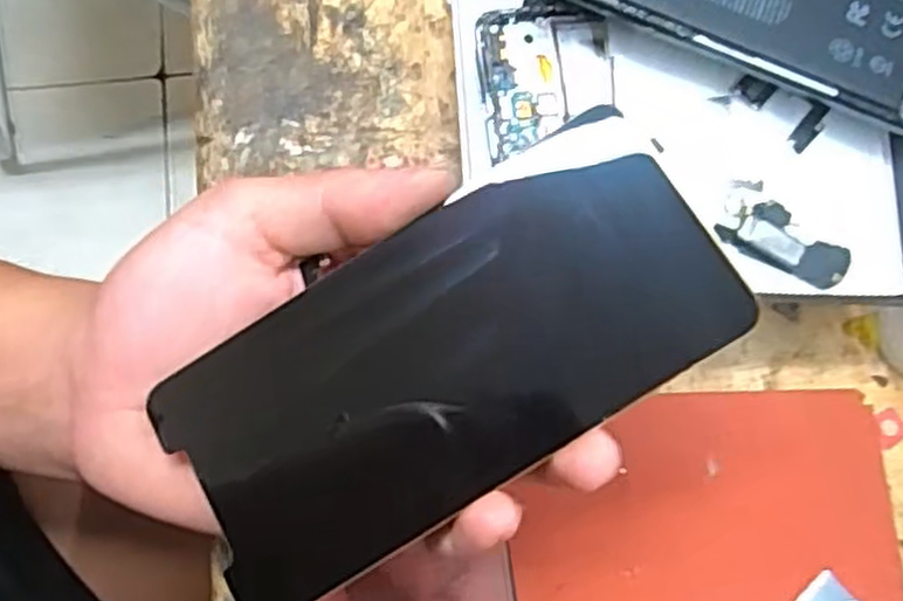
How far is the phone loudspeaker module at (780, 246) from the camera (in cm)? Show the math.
Edge pixels: (739, 213), (844, 278)
Real size ≈ 4.1 cm
Size in pixels = √((844 − 739)² + (278 − 213)²) = 123 px
Focal length ≈ 860 px
Distance from the camera = focal length × real size ÷ size in pixels = 860 × 4.1 ÷ 123 = 28.7 cm
